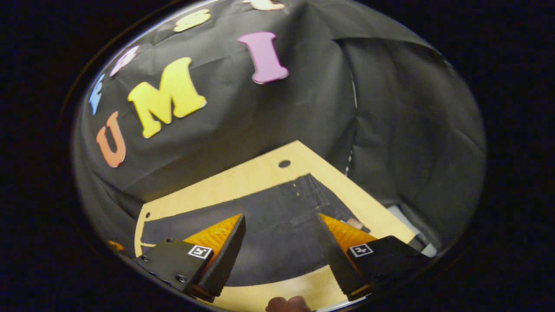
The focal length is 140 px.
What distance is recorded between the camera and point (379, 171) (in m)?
0.861

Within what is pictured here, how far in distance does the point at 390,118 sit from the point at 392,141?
17.1 cm

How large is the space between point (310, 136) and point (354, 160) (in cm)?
52.3

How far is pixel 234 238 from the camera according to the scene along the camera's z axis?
3.71 inches

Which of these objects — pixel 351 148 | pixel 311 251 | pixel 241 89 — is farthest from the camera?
pixel 351 148

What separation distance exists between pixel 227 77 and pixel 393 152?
3.487 ft

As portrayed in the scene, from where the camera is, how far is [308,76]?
1.923ft

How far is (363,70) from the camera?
51.3 centimetres

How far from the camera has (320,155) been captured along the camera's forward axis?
831 millimetres

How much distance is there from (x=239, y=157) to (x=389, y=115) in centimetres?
89.1

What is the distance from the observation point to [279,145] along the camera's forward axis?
73.4 cm

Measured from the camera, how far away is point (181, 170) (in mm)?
603

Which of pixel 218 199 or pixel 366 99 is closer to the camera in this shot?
pixel 218 199

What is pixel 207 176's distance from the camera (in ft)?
2.223

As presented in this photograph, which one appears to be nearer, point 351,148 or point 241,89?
point 241,89

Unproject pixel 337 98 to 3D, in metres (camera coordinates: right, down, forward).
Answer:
(0.338, -0.393, 0.672)

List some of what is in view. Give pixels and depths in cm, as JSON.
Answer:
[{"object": "jeans", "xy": [277, 216], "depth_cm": 34.3}]

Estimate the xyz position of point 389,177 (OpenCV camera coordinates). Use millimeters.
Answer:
(848, 152, 803)
